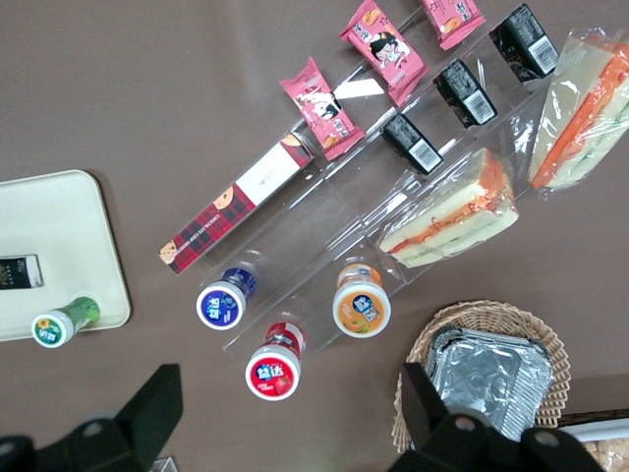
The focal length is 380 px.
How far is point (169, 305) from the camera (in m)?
0.631
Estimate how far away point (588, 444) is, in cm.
56.8
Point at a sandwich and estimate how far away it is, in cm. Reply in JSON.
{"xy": [583, 103], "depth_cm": 32.4}
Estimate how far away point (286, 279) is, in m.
0.601
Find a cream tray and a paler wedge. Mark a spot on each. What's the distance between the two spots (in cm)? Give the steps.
Cream tray: pixel (49, 231), depth ~ 62.1 cm
Paler wedge: pixel (454, 211), depth ~ 33.7 cm
Gap across the image ~ 56.7 cm
Depth gap = 62.1 - 33.7 = 28.4 cm
Straight-line distance = sqrt(gap across the image**2 + depth gap**2) = sqrt(56.7**2 + 28.4**2) = 63.4 cm
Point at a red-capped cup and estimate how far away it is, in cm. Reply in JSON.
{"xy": [272, 373], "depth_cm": 38.3}
